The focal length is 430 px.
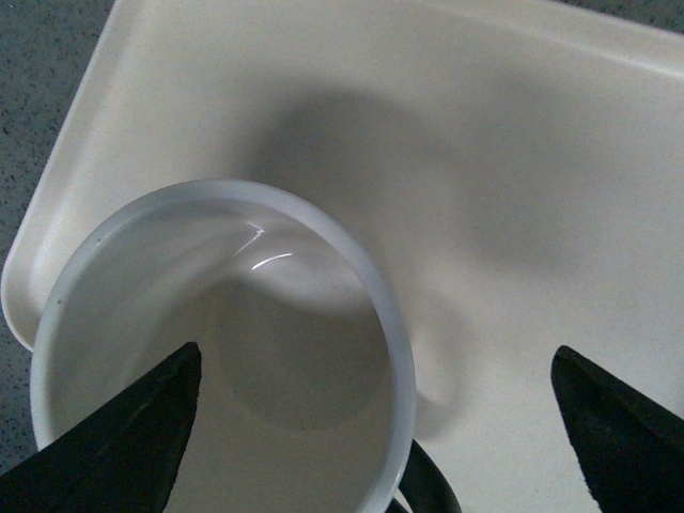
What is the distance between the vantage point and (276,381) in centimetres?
17.5

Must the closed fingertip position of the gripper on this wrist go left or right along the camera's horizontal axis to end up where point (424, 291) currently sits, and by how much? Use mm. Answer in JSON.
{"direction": "right", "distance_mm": 25}

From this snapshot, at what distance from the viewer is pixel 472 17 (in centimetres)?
18.0

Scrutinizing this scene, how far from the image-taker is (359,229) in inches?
7.03

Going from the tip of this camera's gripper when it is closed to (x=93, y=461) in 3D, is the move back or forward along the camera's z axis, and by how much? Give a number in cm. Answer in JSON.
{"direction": "back", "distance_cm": 3.7}

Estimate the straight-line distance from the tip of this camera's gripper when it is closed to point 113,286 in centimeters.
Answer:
7.0

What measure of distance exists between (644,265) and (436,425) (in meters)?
0.100

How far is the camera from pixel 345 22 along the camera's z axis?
19.0 centimetres

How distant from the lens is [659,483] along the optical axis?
0.070m

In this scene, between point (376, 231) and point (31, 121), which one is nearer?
point (376, 231)

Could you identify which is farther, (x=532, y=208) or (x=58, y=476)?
(x=532, y=208)

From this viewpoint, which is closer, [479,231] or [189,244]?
[189,244]

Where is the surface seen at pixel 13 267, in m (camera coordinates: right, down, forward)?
(-0.155, 0.003, 0.199)

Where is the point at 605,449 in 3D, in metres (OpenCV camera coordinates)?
(0.051, 0.036, 0.082)

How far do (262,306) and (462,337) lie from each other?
8.3 centimetres

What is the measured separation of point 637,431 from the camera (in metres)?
0.074

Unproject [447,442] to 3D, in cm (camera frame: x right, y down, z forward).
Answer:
(4.0, 7.0, 16.3)

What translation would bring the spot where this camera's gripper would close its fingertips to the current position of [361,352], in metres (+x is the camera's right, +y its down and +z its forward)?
(0.000, 0.014, 0.072)

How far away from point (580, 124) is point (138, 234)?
0.166 metres

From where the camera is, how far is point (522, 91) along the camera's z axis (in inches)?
6.83

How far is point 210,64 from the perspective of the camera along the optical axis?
0.653 ft

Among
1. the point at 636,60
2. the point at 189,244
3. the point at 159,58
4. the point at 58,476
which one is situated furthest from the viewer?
the point at 159,58

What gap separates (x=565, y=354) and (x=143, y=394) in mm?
89

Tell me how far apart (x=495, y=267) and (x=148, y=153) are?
0.164 m

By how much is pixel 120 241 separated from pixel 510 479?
156 millimetres

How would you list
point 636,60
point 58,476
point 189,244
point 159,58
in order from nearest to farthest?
point 58,476 < point 189,244 < point 636,60 < point 159,58

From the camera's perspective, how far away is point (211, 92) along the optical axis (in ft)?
0.647
